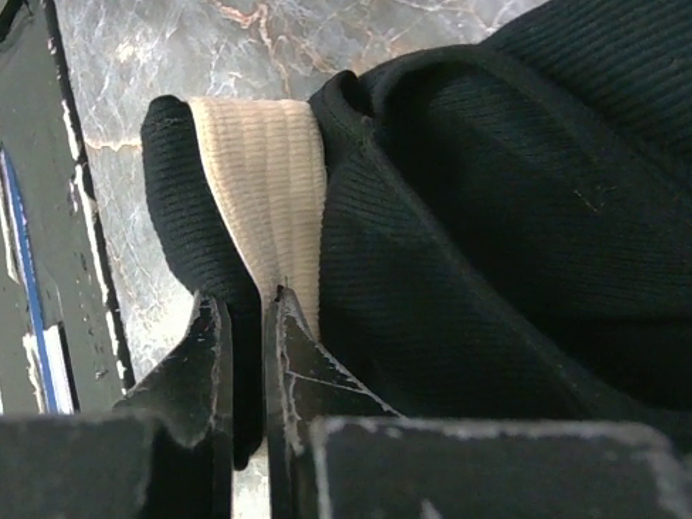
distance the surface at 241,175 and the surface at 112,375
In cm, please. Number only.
13.7
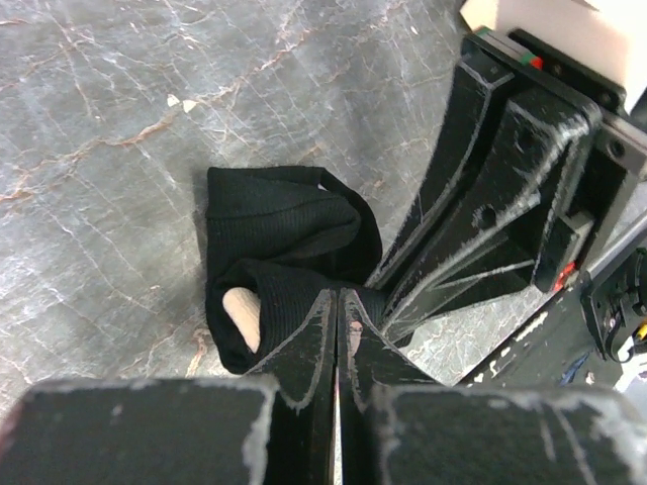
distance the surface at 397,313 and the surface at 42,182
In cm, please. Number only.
14.9
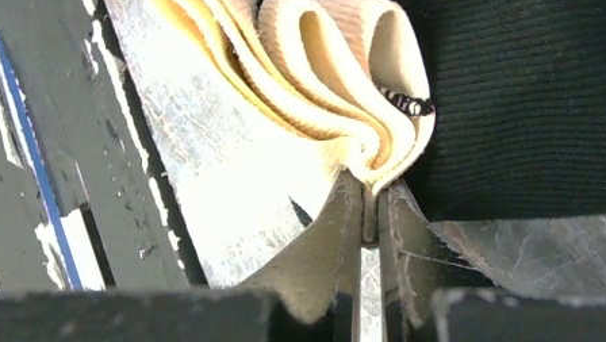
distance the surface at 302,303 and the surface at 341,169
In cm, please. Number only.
6.8
